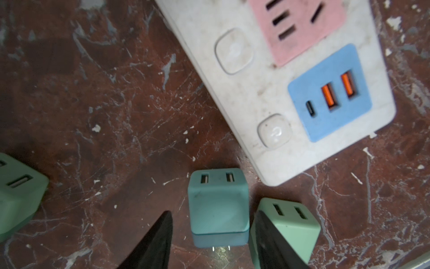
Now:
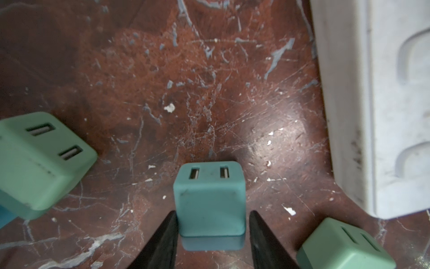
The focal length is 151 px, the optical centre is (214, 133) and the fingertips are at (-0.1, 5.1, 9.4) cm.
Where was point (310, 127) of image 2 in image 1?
[216, 121]
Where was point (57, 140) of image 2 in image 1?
[7, 173]
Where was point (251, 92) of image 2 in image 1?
[157, 102]
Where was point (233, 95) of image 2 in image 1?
[143, 108]
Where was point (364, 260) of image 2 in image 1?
[287, 229]
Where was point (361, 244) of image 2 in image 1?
[287, 215]
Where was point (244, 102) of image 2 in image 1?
[154, 111]
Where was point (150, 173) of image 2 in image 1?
[97, 187]
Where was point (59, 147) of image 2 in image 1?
[8, 178]
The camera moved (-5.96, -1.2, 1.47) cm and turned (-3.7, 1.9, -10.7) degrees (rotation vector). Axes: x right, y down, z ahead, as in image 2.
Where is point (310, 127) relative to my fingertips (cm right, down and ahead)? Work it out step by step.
Same point in image 1: (216, 121)
Lens distortion: small
Without the rotation = (216, 121) rotated by (3.7, -1.9, 10.7) degrees = (214, 111)
Parallax in x = 214 - 310 = -96 px
Pixels from centre = 214 - 214 = 0 px
Depth = (focal length × move right - pixels from centre × move ahead) / parallax = (151 × (-5.96) - 0 × 1.47) / (-96) = (-899.96 - 0) / (-96) = -899.96 / (-96) = 9.4 cm
Right of the camera = (x - centre x) × depth / focal length = (310 - 214) × 9.4 / 151 = 6.0 cm
Down from the camera = (y - centre y) × depth / focal length = (127 - 133) × 9.4 / 151 = -0.4 cm
Offset = (right, down, depth) - fingertips = (6.0, -0.4, 9.4) - (-0.1, 5.1, 9.4) = (6.1, -5.5, 0.0) cm
Between the fingers? no
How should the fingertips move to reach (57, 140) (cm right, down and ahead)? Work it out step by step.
Same point in image 1: (7, 173)
Lens distortion: small
Without the rotation = (7, 173) rotated by (3.7, -1.9, 10.7) degrees = (-10, 124)
Parallax in x = -10 - 57 = -67 px
Pixels from centre = -10 - 214 = -224 px
Depth = (focal length × move right - pixels from centre × move ahead) / parallax = (151 × (-5.96) - (-224) × 1.47) / (-67) = (-899.96 - (-329.28)) / (-67) = -570.68 / (-67) = 8.5 cm
Right of the camera = (x - centre x) × depth / focal length = (57 - 214) × 8.5 / 151 = -8.8 cm
Down from the camera = (y - centre y) × depth / focal length = (140 - 133) × 8.5 / 151 = 0.4 cm
Offset = (right, down, depth) - fingertips = (-8.8, 0.4, 8.5) - (-0.1, 5.1, 9.4) = (-8.7, -4.7, -0.9) cm
Between the fingers? no
